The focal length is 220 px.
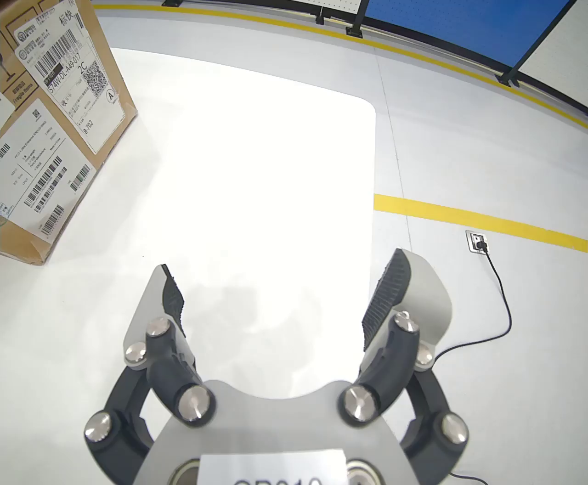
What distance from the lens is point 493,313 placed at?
0.85 metres

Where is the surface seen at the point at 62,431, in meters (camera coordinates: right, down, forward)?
(-0.183, 0.156, 0.160)

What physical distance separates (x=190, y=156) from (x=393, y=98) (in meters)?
1.50

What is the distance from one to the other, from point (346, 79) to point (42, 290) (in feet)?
5.40

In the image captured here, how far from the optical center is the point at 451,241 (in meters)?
0.97

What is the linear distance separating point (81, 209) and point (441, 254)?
114.6cm

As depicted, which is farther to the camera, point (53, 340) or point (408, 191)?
point (408, 191)

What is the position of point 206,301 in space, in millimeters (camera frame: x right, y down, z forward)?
(-78, 60, 214)

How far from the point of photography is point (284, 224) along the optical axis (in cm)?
25.5

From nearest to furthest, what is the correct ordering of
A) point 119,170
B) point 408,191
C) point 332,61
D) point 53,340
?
1. point 53,340
2. point 119,170
3. point 408,191
4. point 332,61

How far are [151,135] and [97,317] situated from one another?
0.23 metres

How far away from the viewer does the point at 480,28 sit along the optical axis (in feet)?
4.59

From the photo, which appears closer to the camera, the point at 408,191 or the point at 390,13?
the point at 408,191

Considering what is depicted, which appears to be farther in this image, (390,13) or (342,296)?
(390,13)

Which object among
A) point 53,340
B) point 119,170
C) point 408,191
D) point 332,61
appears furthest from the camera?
point 332,61

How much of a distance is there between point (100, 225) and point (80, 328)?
105 millimetres

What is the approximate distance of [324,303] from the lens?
8.81 inches

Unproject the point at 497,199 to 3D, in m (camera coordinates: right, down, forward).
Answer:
(1.127, -0.216, 1.108)

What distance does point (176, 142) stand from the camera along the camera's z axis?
0.945 ft

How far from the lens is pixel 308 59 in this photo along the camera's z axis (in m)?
1.35

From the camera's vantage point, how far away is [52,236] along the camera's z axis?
8.66 inches

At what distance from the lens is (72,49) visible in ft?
0.61

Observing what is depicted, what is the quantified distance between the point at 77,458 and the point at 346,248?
0.986ft
